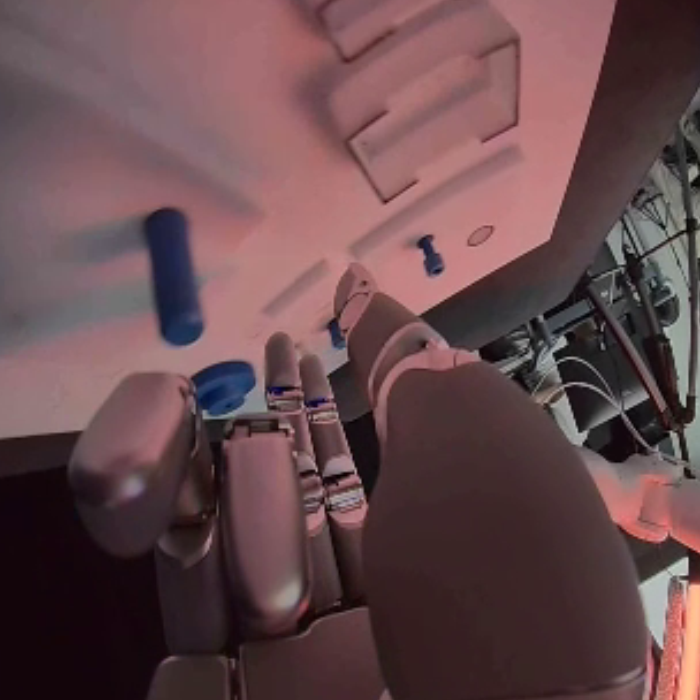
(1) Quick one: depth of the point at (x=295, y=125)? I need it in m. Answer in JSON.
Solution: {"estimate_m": 0.108}
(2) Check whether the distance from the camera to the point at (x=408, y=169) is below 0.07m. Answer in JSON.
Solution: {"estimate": false}
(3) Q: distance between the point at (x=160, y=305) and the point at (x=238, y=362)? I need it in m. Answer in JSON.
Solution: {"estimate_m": 0.160}
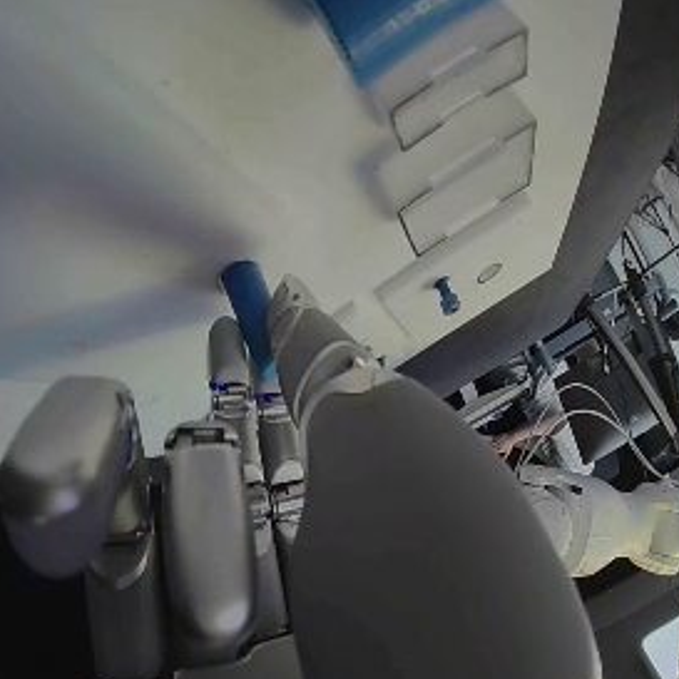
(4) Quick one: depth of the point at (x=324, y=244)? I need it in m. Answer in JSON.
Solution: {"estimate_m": 0.165}
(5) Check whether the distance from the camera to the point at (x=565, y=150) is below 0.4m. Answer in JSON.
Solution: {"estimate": true}
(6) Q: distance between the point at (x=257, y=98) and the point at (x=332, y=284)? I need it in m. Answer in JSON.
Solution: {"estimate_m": 0.106}
